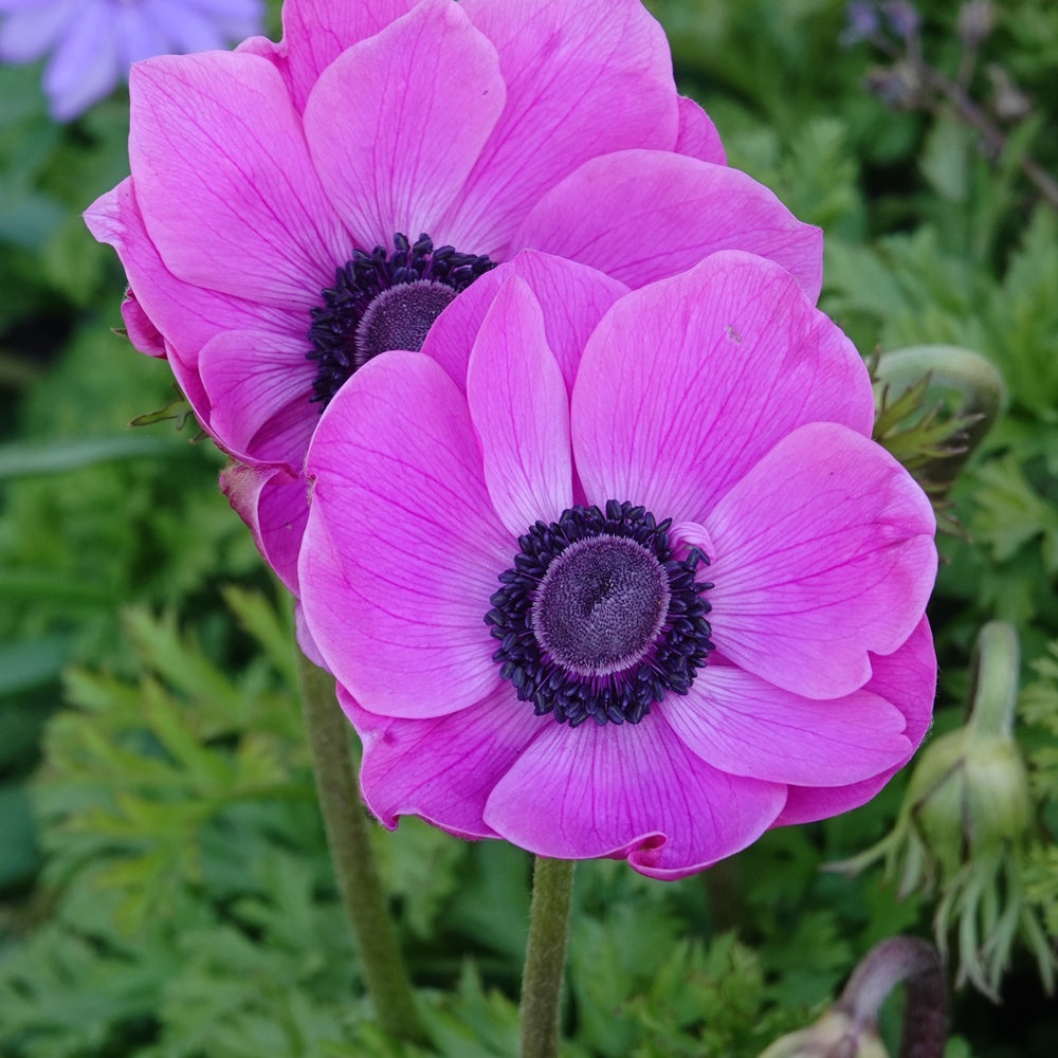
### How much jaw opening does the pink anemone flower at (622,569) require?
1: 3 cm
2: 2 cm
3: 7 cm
3

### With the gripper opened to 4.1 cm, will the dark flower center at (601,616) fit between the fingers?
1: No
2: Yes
2

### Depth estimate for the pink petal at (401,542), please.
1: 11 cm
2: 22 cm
2

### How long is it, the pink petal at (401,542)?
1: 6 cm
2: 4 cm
2

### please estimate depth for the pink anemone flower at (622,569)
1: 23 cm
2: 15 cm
1

